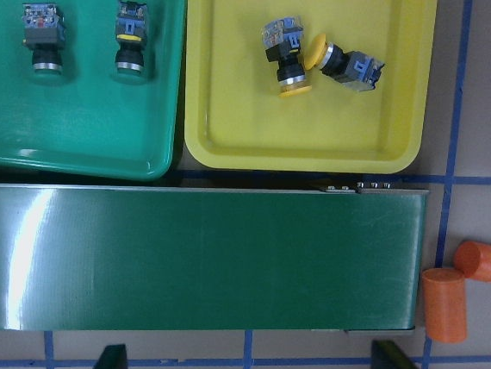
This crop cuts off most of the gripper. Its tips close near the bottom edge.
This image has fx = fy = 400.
Camera frame question: should the TCP go up or down to point at the green tray at (91, 121)?
Up.
How far back from the lens is the orange cylinder at (444, 289)?
46.8 cm.
In the direction the gripper is pointing, how far off is the green tray at (91, 121)?
30.4 cm.
Is the green tray at (91, 121) leftward or rightward of the gripper?
Left.
teleop check: sideways distance from claw to the orange cylinder at (444, 289)?
Right: 25.3 cm.
